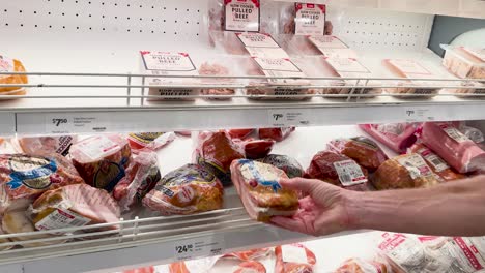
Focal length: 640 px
Query: I'm about to grab the pink packaged meat seen at (102, 159). How wide is it? A rough figure will do. Don't use digits.
Result: twelve centimetres
Query: What's the depth to the vacuum sealed meat package seen at (186, 191)? A rough figure will do. Don't use digits.
Result: one hundred thirty-one centimetres
Query: Give me a length estimate for the vacuum sealed meat package seen at (186, 191). A rough figure will do. Don't use digits.
Result: sixteen centimetres
Query: How long does the price tag seen at (198, 247) measure from end to end? A rough figure will do. Don't use digits.
Result: ten centimetres
